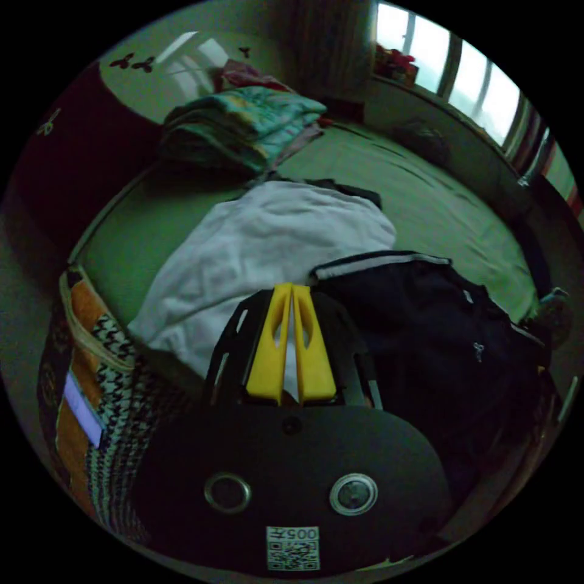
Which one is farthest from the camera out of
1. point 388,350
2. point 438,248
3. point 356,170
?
point 356,170

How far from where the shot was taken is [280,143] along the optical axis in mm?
316

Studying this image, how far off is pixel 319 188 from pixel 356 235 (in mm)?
112

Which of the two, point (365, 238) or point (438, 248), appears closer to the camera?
point (365, 238)

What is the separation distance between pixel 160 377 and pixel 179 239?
0.864ft

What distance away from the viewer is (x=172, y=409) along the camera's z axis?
0.310m

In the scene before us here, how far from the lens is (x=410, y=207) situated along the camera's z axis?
356 mm

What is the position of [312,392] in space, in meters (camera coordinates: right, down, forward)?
(0.008, 0.038, 0.063)

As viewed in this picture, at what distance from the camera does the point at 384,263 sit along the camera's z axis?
0.232 metres

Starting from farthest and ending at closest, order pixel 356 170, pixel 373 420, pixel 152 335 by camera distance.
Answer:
pixel 356 170 > pixel 152 335 > pixel 373 420

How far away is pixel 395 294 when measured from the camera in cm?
22.8

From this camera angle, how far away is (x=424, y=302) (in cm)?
23.7

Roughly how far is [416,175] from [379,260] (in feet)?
2.048

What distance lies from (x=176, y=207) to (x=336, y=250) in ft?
1.138

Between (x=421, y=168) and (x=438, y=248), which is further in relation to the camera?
(x=421, y=168)

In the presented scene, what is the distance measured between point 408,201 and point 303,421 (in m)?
0.542

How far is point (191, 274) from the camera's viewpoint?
18.3cm

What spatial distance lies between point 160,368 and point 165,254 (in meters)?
0.193

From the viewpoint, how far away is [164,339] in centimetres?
17.5

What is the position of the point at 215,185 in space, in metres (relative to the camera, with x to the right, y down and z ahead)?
(-0.182, -0.255, 0.318)

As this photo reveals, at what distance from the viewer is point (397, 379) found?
0.658 feet

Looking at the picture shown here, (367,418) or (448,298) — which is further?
(448,298)

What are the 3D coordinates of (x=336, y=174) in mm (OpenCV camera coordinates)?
(116, -332, 389)
